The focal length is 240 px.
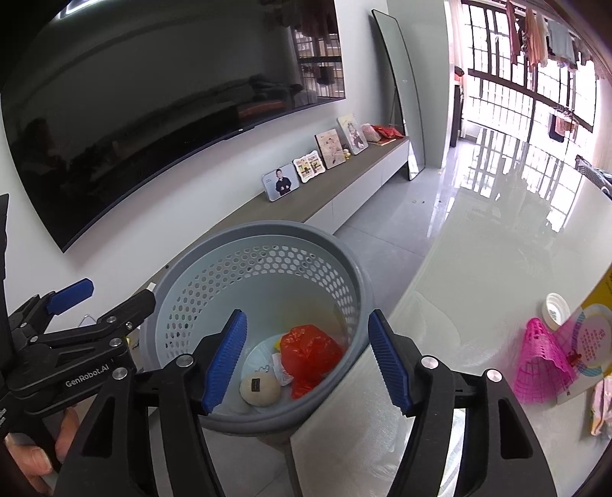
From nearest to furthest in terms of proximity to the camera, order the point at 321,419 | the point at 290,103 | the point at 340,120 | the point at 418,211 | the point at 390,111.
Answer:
the point at 321,419
the point at 290,103
the point at 340,120
the point at 418,211
the point at 390,111

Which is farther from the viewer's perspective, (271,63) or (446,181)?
(446,181)

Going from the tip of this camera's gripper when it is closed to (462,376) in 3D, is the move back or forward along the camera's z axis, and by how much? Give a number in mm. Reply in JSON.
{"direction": "back", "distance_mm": 60}

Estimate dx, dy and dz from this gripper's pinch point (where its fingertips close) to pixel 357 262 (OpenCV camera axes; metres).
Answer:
(0.052, -0.035, 0.119)

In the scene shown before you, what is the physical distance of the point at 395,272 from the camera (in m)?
1.146

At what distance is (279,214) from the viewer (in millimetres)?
915

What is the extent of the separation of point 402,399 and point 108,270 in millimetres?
906

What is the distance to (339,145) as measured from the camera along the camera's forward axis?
1.152 meters

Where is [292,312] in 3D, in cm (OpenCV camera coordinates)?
(-2.5, 9.1, 40.6)

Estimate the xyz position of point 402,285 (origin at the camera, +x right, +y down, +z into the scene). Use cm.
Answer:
(46.6, 12.3, 108.3)

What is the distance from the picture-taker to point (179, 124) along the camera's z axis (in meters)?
0.556

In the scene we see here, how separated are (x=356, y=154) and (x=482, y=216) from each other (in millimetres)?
1165

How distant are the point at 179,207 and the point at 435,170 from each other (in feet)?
7.054

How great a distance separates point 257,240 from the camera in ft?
1.092

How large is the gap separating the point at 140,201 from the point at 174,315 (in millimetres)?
587

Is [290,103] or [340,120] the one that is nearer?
[290,103]

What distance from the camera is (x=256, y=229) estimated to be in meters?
0.322

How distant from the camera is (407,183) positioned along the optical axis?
173.8cm

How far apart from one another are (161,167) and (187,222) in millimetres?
274

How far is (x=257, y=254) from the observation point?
1.140ft

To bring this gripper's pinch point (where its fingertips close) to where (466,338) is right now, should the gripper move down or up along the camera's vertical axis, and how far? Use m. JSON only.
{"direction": "down", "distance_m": 0.025}

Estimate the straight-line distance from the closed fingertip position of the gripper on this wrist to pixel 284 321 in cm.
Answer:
31.7

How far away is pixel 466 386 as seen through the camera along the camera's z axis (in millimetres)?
63

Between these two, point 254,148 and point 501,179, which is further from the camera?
point 254,148

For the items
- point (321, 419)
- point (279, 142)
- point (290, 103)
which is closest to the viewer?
point (321, 419)

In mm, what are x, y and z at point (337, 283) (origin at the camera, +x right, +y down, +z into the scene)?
(39, 29, 298)

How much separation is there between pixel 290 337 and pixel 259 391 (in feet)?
0.412
